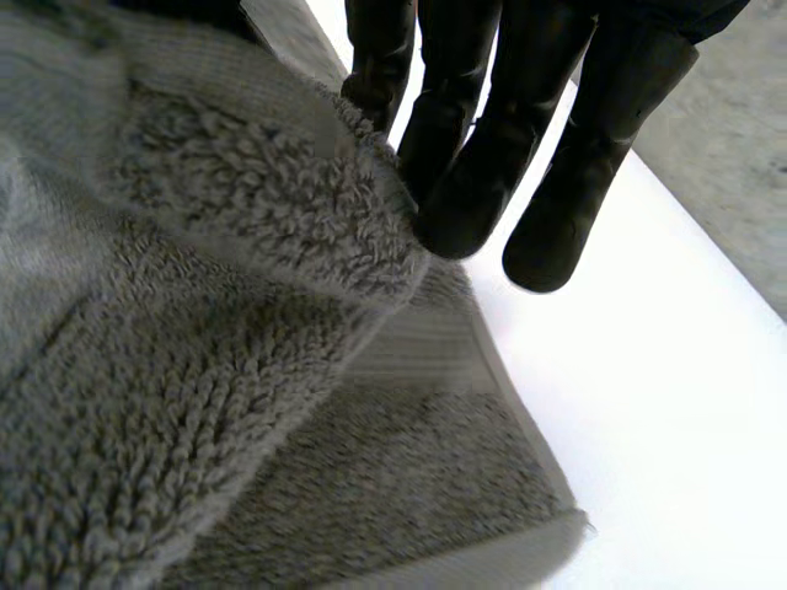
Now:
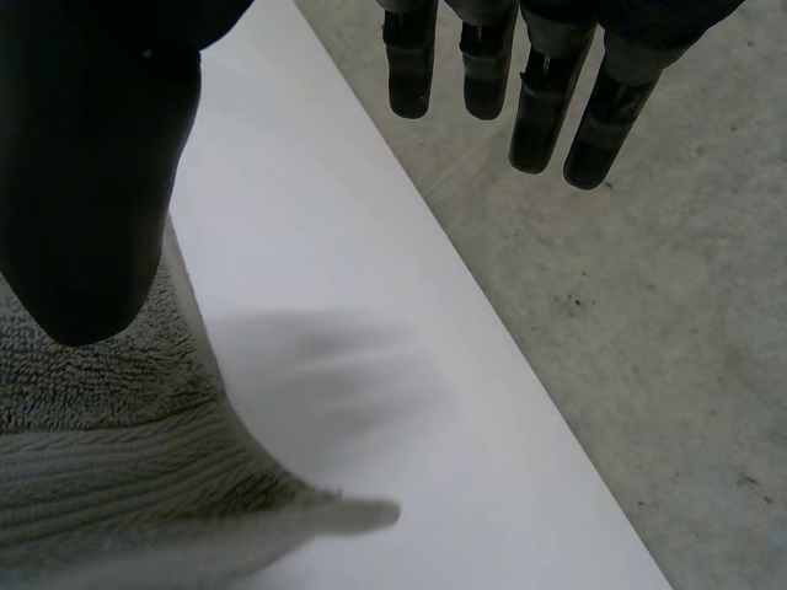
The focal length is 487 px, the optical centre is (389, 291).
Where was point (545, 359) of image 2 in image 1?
[740, 240]
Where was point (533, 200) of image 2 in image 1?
[718, 57]
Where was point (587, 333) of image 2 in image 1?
out of view
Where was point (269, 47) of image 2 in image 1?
out of view
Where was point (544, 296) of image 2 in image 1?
[736, 169]
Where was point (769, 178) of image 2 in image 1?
out of view
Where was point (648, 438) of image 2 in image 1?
out of view
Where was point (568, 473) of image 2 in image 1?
[786, 359]
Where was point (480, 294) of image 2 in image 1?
[653, 177]
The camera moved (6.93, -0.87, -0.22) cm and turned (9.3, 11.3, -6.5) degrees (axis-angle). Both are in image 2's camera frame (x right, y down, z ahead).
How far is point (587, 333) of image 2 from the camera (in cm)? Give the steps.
In image 1: out of view, so can't triangulate
Depth by eye ≈ 47.7 cm
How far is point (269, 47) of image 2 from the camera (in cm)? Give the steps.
In image 1: out of view, so can't triangulate
Depth by eye ≈ 53.8 cm
